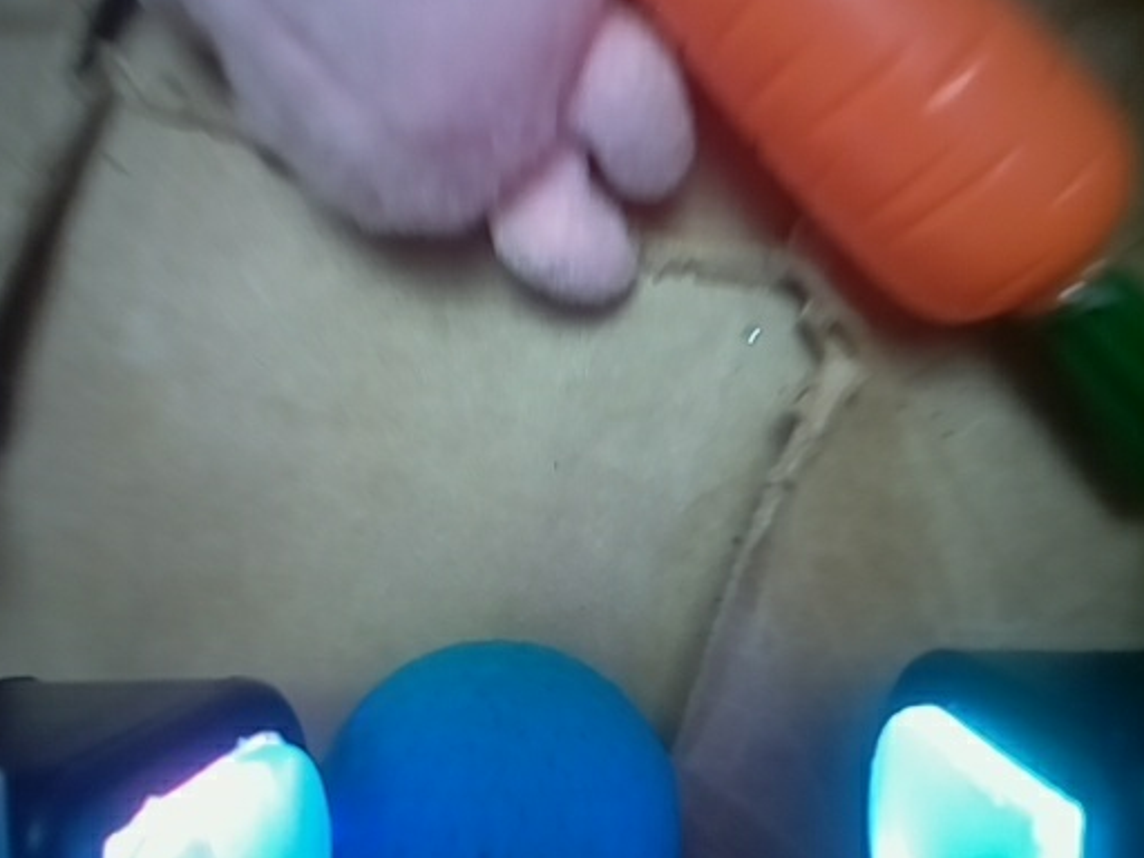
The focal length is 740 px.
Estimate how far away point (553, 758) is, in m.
0.072
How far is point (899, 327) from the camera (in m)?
0.095
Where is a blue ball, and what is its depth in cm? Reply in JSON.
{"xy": [506, 814], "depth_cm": 7.0}
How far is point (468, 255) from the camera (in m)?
0.099
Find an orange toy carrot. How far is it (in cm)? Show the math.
Location: (883, 99)
Edge pixels: (858, 265), (1071, 59)
Size in pixels = √((1071 - 858)² + (265 - 59)²) = 296 px
Real size ≈ 2.9 cm
Depth = focal length · real size / size in pixels = 740 · 2.9 / 296 = 7.2 cm
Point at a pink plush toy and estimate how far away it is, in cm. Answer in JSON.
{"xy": [389, 54], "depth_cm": 7.0}
